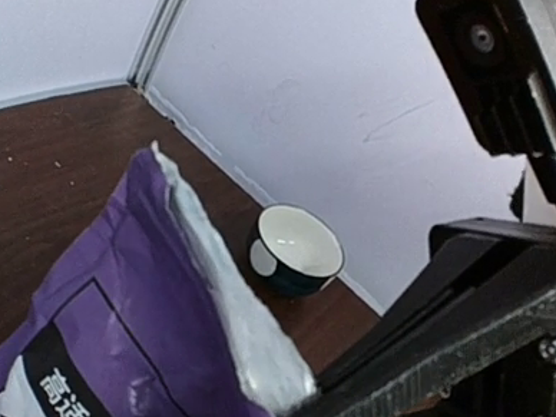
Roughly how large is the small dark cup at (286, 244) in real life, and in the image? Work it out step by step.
True span ≈ 10.5 cm
Edges: (258, 220), (329, 283)
Span in pixels = √((329 - 258)² + (283 - 220)²) = 95 px
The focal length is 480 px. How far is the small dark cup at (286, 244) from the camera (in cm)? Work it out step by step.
Depth = focal length × true span / span in pixels = 480 × 10.5 / 95 = 53.1 cm
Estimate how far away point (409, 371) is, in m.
0.09
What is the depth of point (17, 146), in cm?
48.6
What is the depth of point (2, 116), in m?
0.50
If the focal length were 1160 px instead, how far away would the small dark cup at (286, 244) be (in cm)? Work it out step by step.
Depth = focal length × true span / span in pixels = 1160 × 10.5 / 95 = 128.2 cm
